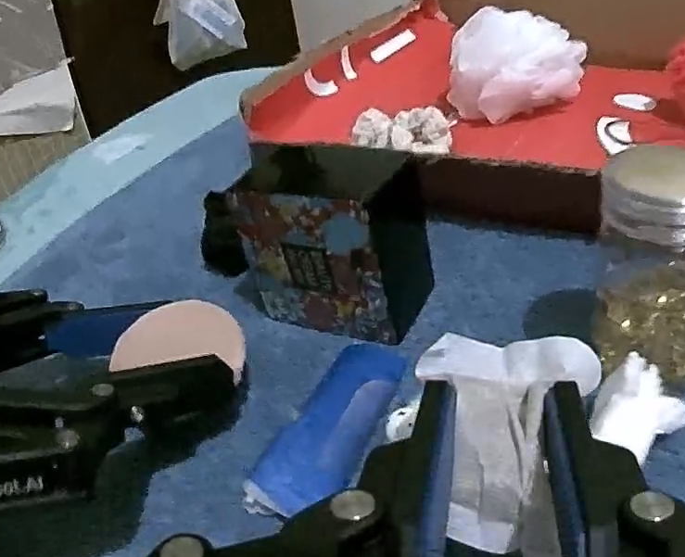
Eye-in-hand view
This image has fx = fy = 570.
> Which one is closer up, the point at <295, 248> or the metal lid at <667, 186>? Use a full sentence.
Comparing the point at <295, 248> and the metal lid at <667, 186>, the smaller distance from the camera belongs to the metal lid at <667, 186>.
> The point at <260, 94>: less than 100 mm from camera?
nope
> Camera-to-point at <276, 307> range? Use a full sentence.
Along the camera's viewing axis, the point at <276, 307> is 251 mm out.
